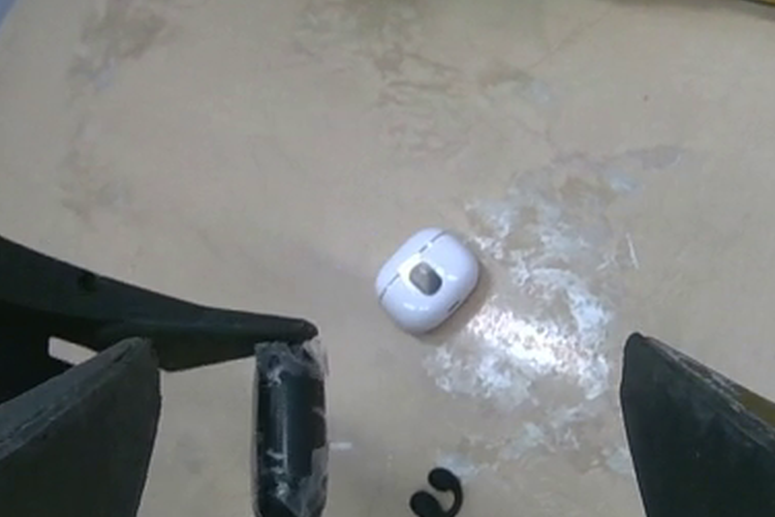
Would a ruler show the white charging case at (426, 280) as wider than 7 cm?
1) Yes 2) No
2) No
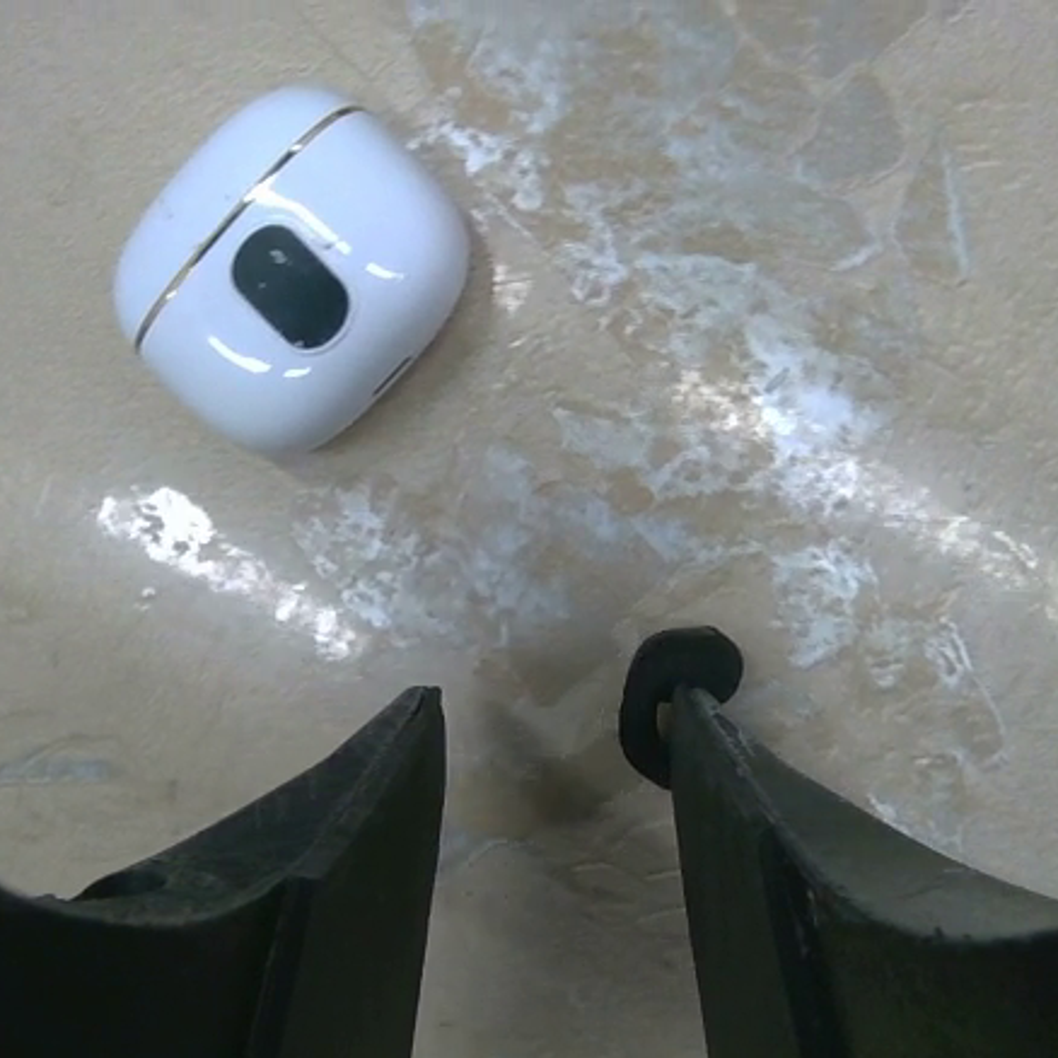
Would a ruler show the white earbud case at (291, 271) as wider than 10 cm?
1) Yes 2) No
2) No
